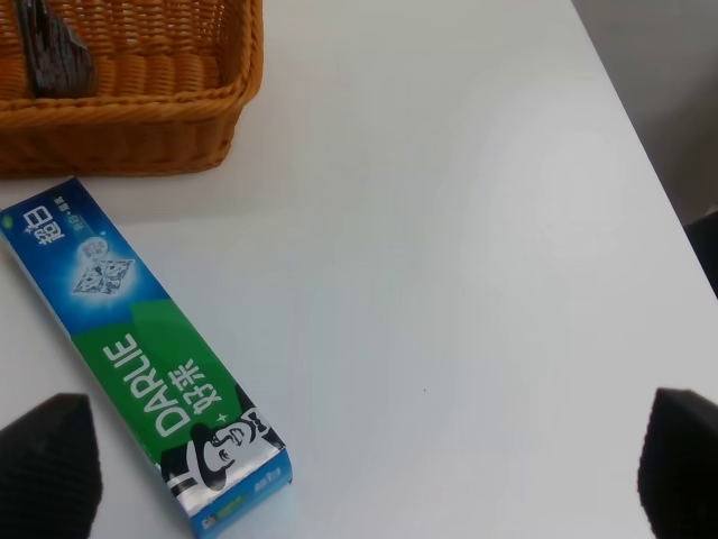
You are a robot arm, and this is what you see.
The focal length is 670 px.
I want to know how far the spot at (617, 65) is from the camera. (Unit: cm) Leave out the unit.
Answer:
81.1
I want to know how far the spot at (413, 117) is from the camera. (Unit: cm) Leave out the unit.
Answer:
54.2
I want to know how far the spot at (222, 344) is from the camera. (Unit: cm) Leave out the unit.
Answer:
41.7
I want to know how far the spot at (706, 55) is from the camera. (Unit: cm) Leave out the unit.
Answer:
81.5
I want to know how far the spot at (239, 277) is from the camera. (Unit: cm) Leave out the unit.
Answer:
44.6
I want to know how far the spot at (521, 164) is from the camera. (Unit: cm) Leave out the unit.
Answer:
51.4
